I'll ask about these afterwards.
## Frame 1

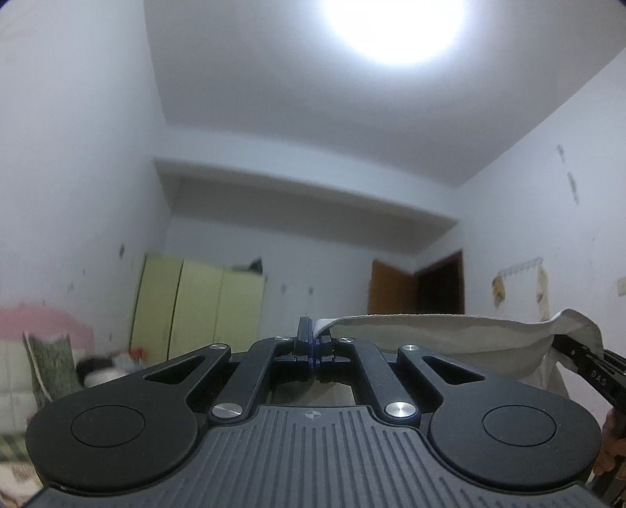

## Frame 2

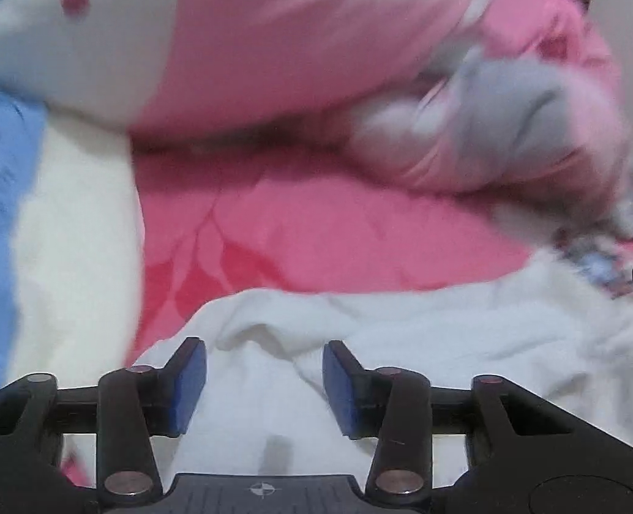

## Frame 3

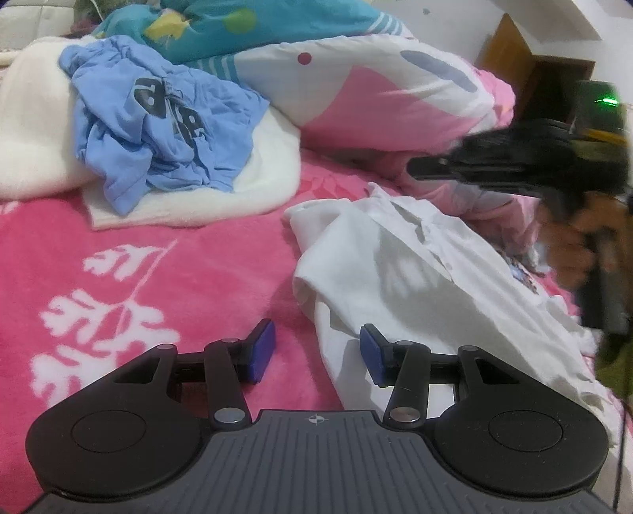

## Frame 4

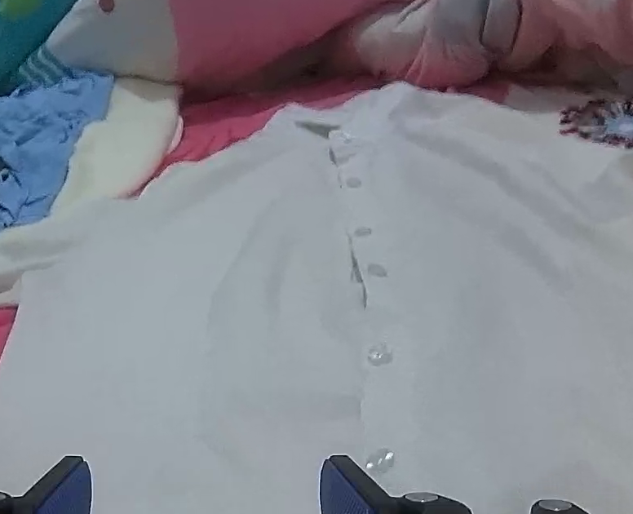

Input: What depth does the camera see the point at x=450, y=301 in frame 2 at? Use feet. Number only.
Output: 1.0
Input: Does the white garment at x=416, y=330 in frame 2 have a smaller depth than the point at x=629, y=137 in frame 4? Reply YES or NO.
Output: YES
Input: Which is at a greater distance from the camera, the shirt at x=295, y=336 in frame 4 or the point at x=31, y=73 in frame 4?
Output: point at x=31, y=73 in frame 4
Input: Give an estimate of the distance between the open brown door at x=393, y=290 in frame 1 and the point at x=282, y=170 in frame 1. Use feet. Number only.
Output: 4.7
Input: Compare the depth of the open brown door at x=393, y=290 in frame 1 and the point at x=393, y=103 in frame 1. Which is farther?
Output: open brown door at x=393, y=290 in frame 1
